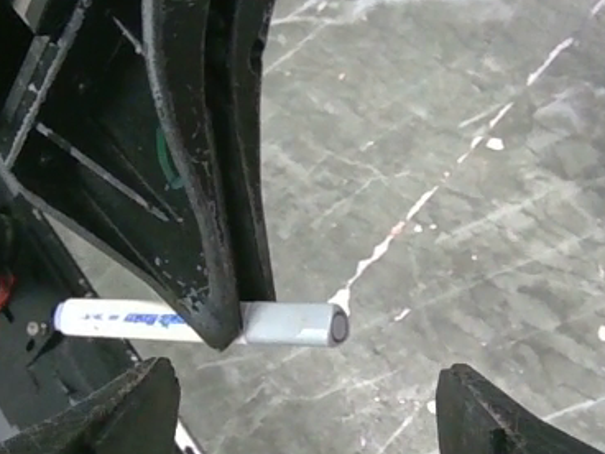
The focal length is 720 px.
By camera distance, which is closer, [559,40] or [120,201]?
[120,201]

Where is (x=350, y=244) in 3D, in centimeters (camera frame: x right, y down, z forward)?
(2.8, 1.0, 41.0)

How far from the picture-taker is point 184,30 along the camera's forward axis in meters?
0.174

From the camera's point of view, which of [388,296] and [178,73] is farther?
[388,296]

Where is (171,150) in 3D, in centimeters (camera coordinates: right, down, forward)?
(-3.3, -1.9, 18.5)

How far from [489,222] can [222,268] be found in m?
0.208

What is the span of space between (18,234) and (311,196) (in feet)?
0.816

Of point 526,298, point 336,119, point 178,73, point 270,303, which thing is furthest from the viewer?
point 336,119

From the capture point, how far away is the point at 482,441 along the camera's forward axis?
0.314ft

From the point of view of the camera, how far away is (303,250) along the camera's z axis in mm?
425

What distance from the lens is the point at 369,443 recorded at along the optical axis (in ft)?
1.262

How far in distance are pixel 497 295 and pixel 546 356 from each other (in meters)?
0.039

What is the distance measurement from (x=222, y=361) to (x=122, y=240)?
0.243 metres

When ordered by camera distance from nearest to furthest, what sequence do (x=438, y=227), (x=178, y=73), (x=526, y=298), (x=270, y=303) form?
(x=178, y=73), (x=270, y=303), (x=526, y=298), (x=438, y=227)

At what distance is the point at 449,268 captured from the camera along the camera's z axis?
1.235 feet

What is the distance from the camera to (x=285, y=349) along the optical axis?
16.58 inches

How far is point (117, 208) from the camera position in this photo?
0.696 feet

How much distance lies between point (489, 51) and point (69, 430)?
0.335m

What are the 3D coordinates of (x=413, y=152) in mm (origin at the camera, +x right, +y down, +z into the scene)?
(62, -41, 398)

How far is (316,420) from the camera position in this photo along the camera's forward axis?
403 mm

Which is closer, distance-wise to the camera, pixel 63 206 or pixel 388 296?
pixel 63 206

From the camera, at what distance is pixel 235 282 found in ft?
0.670

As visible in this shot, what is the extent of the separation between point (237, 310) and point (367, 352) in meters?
0.200
